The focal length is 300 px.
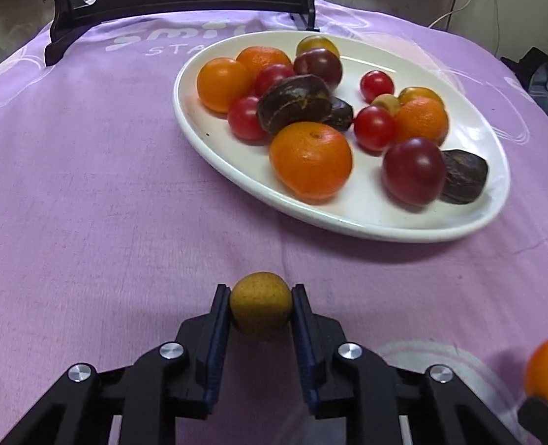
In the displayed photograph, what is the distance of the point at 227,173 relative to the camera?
0.437 ft

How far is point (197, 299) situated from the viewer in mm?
133

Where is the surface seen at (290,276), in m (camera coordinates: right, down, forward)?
(0.008, 0.026, 0.145)

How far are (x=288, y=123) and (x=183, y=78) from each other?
89mm

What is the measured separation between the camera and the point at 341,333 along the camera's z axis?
0.090m

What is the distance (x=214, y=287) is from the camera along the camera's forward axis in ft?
0.450

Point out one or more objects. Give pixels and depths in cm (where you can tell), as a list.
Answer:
- white oval plate (214, 152)
- small yellow-brown speckled fruit (260, 307): 10.7 cm
- purple tablecloth (66, 191): 15.7 cm

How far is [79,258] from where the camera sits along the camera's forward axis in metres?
0.134

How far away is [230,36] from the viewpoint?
30.2 cm

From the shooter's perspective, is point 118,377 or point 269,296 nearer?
point 118,377

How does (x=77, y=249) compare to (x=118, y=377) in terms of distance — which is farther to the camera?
(x=77, y=249)

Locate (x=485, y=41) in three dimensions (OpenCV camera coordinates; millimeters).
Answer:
(866, -722, 832)

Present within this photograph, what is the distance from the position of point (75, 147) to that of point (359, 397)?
8.76 inches

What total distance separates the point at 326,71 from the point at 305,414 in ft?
0.738

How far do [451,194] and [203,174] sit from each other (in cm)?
15.5

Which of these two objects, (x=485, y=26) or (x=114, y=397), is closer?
(x=114, y=397)

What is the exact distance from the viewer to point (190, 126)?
0.151 metres

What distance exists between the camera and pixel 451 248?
166 mm
